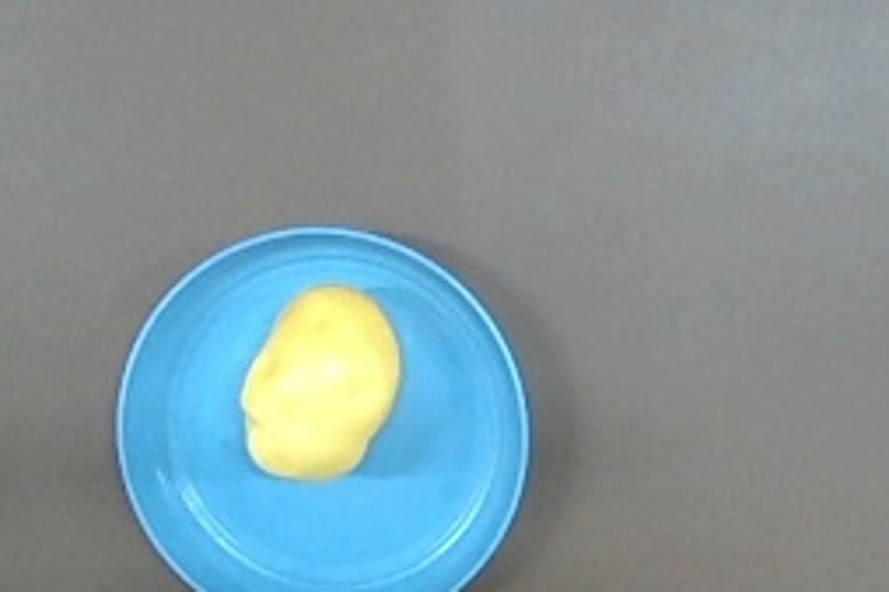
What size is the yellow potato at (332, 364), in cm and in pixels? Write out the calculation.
Actual size ≈ 9.3 cm
Edge pixels: (277, 476), (368, 294)
Size in the image = √((368 - 277)² + (476 - 294)²) = 203 px
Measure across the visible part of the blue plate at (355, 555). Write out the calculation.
Actual size ≈ 19.6 cm
Edge pixels: (120, 432), (526, 432)
Size in the image = 526 - 120 = 406 px
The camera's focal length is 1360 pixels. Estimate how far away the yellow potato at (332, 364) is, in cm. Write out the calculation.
Distance from the camera = focal length · actual size / size in the image = 1360 · 9.3 / 203 = 62.3 cm
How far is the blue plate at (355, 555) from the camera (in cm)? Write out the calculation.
Distance from the camera = focal length · actual size / size in the image = 1360 · 19.6 / 406 = 65.7 cm
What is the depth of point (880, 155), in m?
0.656
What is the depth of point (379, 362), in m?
0.618
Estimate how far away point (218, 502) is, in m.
0.666
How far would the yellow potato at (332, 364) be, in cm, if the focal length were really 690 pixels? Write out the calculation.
Distance from the camera = focal length · actual size / size in the image = 690 · 9.3 / 203 = 31.6 cm
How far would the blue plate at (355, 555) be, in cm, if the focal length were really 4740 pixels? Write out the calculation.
Distance from the camera = focal length · actual size / size in the image = 4740 · 19.6 / 406 = 228.8 cm
